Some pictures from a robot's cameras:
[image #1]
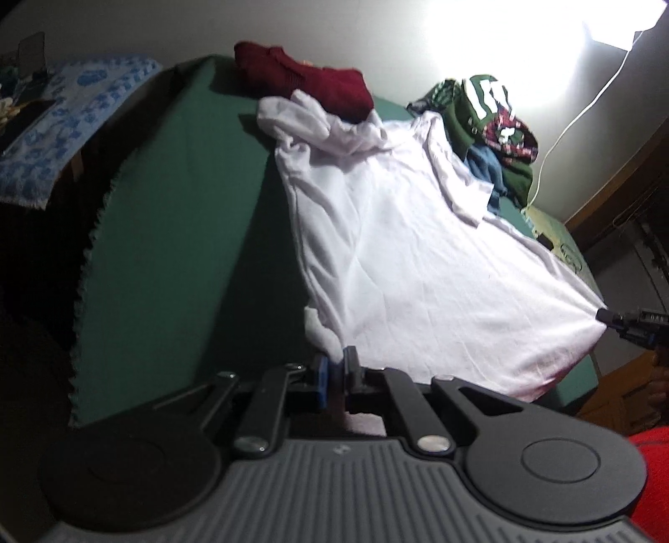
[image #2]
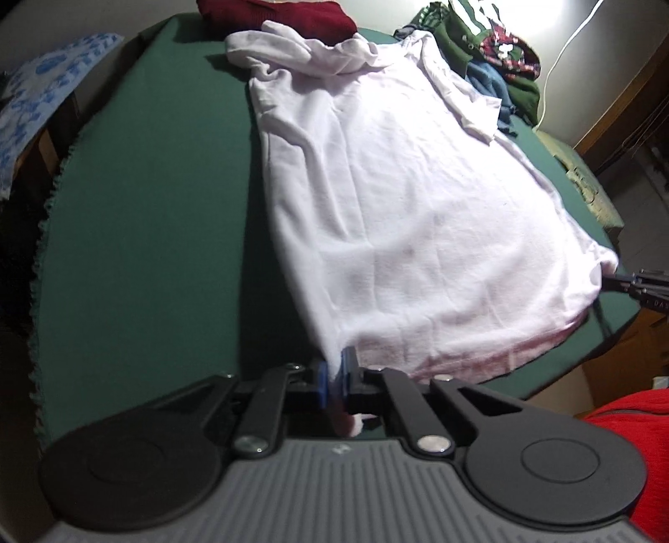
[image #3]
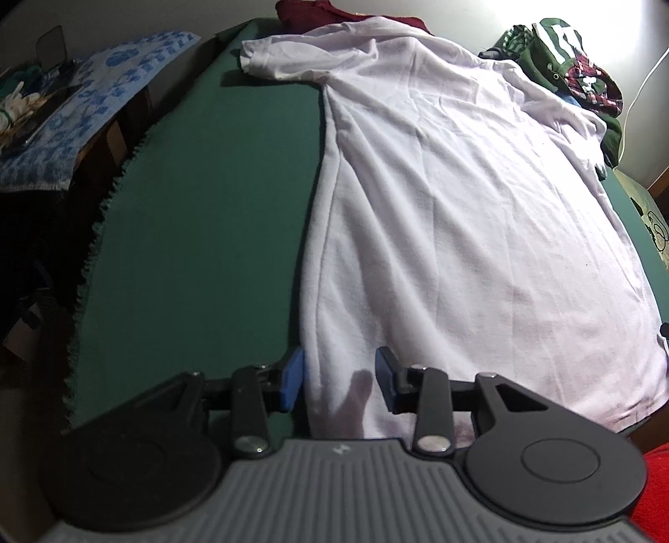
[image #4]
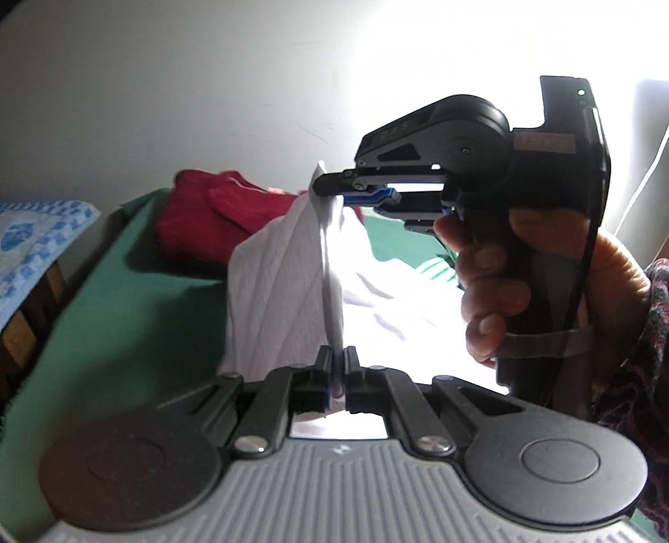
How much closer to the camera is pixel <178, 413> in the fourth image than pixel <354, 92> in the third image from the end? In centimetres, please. 28.2 centimeters
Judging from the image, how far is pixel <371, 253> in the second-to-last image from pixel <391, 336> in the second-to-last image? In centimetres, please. around 6.0 centimeters
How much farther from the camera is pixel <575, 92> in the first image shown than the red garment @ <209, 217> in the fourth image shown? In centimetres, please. 39.7 centimeters
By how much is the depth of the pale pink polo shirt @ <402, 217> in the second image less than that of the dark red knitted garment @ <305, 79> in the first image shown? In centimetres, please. 23.8 centimeters
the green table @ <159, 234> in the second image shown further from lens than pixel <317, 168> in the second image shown no
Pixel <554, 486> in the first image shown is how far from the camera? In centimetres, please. around 3.9 centimeters
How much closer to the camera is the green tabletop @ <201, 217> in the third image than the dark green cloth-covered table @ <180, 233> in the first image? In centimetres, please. 6.4 centimeters
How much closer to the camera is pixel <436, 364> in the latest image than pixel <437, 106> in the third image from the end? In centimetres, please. 11.6 centimeters
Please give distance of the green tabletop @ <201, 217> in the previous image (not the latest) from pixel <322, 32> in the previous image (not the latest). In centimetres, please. around 35.5 centimeters
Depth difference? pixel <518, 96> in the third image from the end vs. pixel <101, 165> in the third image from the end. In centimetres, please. around 34.7 centimeters
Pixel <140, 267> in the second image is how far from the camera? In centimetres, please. around 17.0 centimeters
